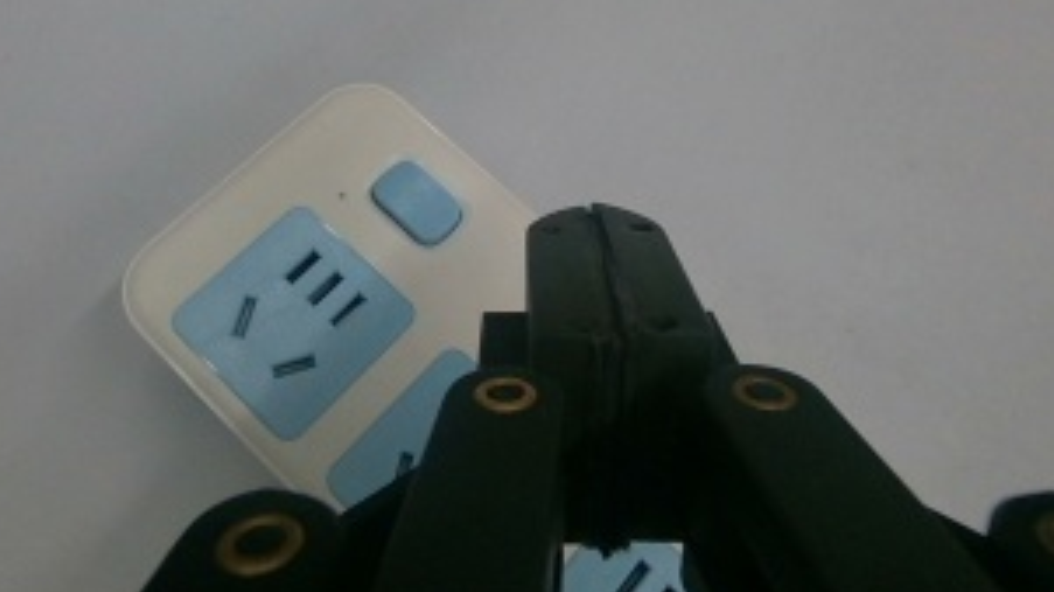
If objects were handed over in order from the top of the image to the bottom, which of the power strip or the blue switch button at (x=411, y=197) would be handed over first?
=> The blue switch button.
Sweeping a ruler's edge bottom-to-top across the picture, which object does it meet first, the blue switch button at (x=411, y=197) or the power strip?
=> The power strip.
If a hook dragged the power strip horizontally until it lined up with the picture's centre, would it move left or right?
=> Right.
